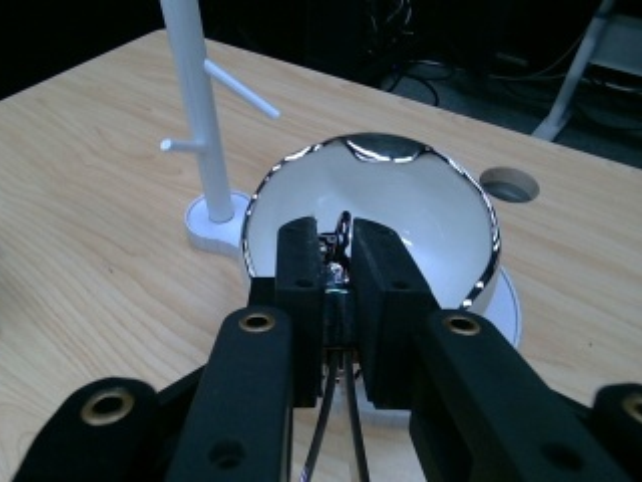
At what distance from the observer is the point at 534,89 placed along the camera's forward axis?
1.771 meters

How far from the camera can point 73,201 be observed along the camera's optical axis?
0.379 meters

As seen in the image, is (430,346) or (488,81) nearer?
(430,346)

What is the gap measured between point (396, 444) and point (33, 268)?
294mm

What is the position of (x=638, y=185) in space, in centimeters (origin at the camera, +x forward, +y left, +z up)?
(38.9, -27.4, 4.8)

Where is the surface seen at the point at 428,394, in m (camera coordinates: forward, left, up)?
(0.076, -0.019, -0.027)

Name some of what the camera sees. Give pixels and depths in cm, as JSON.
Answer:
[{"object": "white peg stand", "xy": [199, 111], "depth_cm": 27.1}]

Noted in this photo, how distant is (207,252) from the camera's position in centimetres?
33.6

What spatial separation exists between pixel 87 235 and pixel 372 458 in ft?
0.909

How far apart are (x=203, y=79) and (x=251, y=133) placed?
19.0 centimetres

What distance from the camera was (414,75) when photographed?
185.6cm

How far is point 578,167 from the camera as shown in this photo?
0.407 meters

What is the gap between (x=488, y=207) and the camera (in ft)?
0.725

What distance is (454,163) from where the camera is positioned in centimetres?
23.5

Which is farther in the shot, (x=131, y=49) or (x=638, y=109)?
(x=638, y=109)

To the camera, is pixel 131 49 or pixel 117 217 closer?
pixel 117 217

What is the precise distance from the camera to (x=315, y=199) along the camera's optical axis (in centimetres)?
28.2

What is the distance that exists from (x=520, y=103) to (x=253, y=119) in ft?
5.053
